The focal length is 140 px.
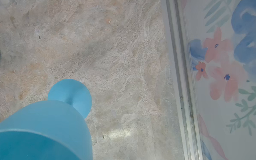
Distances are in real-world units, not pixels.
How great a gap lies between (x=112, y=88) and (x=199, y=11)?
0.849 ft

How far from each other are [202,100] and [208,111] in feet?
0.10

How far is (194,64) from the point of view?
43.5 centimetres

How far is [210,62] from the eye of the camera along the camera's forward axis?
1.261ft

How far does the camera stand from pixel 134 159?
0.36 meters

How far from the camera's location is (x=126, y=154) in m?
0.36

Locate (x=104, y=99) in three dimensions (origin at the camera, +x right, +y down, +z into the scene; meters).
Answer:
(-0.061, 0.045, 0.355)

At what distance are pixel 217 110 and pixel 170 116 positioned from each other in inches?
3.84

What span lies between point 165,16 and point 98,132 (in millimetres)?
325

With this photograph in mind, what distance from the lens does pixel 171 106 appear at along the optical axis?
1.288 feet

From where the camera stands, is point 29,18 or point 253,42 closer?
point 253,42

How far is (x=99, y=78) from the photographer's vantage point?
354 mm

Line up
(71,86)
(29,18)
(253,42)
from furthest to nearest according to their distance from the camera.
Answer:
1. (29,18)
2. (253,42)
3. (71,86)

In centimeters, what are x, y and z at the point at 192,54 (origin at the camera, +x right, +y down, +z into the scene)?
(16.2, -6.1, 43.8)

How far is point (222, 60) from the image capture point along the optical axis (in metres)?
0.35

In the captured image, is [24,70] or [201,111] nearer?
[24,70]

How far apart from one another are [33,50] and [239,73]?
1.439 feet

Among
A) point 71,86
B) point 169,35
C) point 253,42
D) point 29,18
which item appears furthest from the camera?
point 169,35

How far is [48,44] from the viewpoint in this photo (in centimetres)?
33.0

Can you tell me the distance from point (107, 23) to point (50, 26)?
14.5 centimetres

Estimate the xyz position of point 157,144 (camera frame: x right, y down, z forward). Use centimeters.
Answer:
(7.1, 15.5, 37.9)

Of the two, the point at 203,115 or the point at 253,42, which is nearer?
the point at 253,42

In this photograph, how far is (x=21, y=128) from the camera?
0.06 metres
